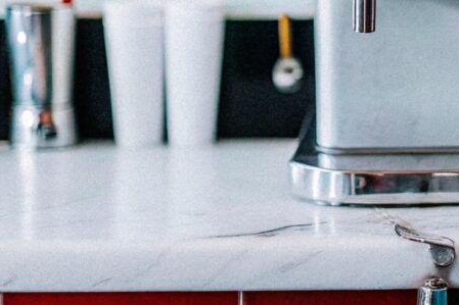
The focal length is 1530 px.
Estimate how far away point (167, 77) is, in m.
1.96
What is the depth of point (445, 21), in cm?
170.1
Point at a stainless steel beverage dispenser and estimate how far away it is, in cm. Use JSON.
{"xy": [416, 10], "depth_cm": 170.1}
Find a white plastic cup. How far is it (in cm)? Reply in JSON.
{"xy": [135, 69], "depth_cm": 193.5}
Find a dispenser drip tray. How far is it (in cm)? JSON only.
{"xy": [418, 175], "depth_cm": 165.0}
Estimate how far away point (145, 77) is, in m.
1.94
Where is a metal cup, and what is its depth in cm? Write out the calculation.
Position in the image: (41, 74)
Edges: (39, 4), (44, 146)
Size in the image = sqrt((44 - 39)^2 + (146 - 4)^2) = 142 px
Real size: about 18.1 cm
Depth = focal length * real size / size in the image = 1530 * 18.1 / 142 = 195.0 cm
